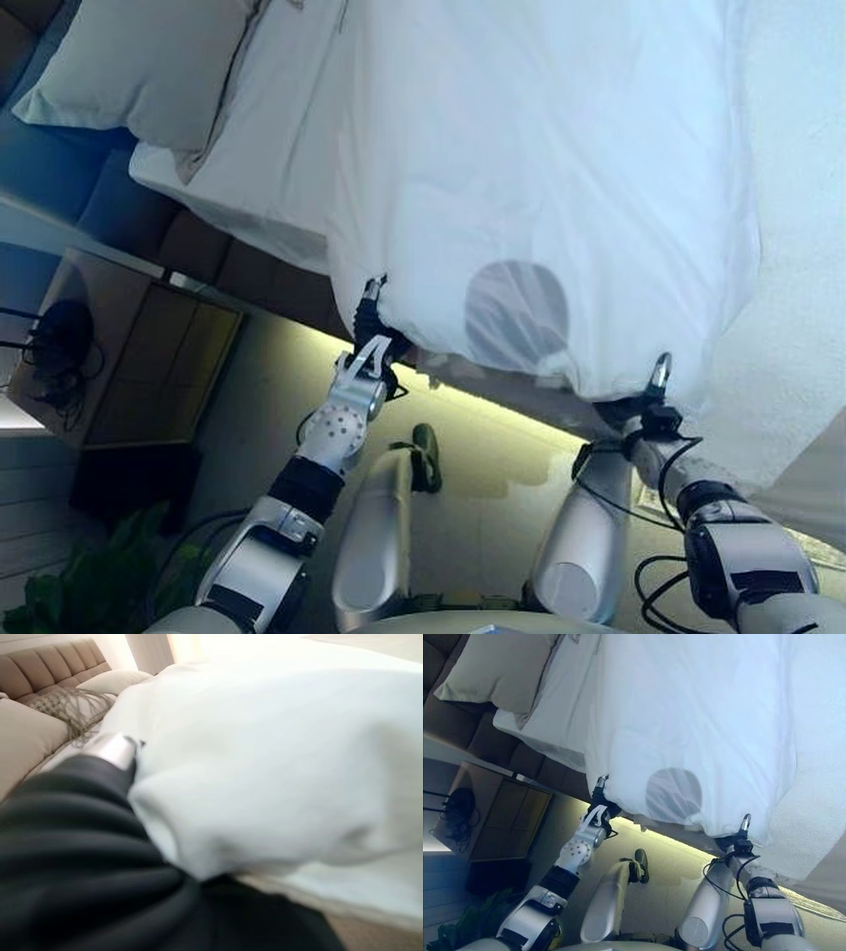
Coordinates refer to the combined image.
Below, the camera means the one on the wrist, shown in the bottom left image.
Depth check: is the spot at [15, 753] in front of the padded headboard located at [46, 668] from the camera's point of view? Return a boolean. true
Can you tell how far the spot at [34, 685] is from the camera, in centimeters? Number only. 101.4
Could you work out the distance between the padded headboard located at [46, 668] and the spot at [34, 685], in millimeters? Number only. 167
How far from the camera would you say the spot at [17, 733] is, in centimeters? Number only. 68.8
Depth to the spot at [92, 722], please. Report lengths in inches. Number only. 34.7
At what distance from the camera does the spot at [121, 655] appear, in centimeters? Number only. 198.8
